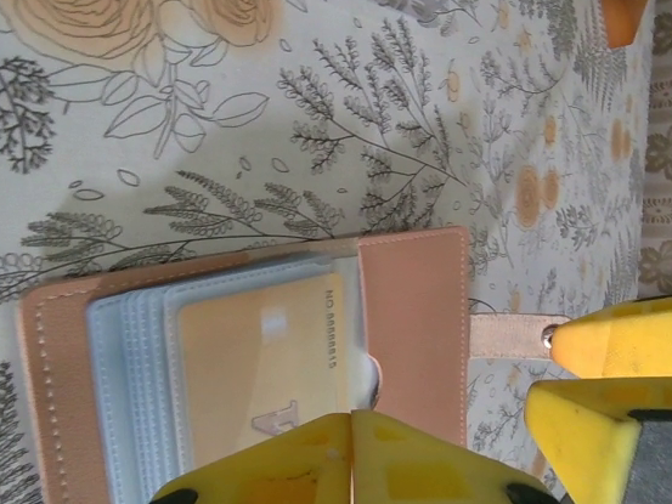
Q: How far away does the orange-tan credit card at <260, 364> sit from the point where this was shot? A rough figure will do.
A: 5 in
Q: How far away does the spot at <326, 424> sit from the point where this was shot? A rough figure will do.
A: 3 in
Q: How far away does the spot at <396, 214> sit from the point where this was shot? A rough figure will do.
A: 8 in
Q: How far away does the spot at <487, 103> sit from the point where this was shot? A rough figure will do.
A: 10 in
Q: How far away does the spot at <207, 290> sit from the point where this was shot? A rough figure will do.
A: 5 in
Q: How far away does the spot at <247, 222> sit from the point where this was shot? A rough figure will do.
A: 6 in
